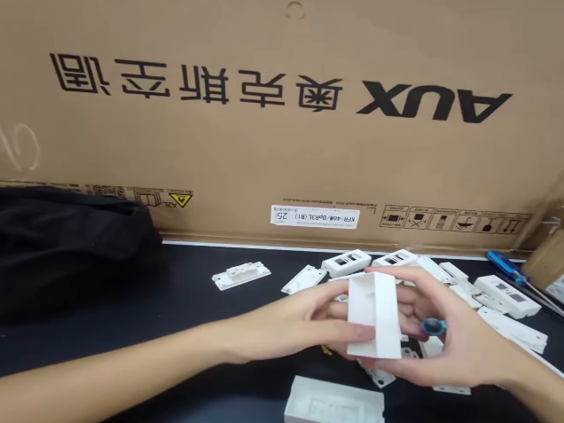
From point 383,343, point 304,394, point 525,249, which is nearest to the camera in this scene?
point 383,343

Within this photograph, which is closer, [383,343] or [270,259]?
[383,343]

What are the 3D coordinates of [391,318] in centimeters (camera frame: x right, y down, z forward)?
(8.3, 10.7, 20.5)

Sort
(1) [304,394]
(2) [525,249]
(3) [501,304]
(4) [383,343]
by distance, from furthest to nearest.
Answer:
(2) [525,249] > (3) [501,304] > (1) [304,394] > (4) [383,343]

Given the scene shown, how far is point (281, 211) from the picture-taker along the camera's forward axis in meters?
0.46

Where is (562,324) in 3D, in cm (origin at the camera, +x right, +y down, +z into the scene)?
(37.7, 20.3, 34.3)

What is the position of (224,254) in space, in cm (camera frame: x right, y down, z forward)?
(-9.0, 9.3, 47.2)

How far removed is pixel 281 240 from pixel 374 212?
0.549 ft

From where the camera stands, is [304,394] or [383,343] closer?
[383,343]

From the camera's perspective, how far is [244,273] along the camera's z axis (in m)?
0.41

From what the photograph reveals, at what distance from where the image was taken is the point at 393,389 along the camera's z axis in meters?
0.26

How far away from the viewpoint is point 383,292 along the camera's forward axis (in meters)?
0.22

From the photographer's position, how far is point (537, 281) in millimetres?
405

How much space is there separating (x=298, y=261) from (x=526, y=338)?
1.057 ft

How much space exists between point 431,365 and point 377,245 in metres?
0.31

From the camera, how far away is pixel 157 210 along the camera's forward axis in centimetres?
48.3

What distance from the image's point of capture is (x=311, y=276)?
0.42 m

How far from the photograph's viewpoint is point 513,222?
1.460 feet

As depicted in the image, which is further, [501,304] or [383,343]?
[501,304]

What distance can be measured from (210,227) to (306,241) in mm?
161

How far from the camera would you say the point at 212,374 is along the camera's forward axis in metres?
0.30

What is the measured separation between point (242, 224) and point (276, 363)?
26.2 cm

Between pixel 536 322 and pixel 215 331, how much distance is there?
439mm
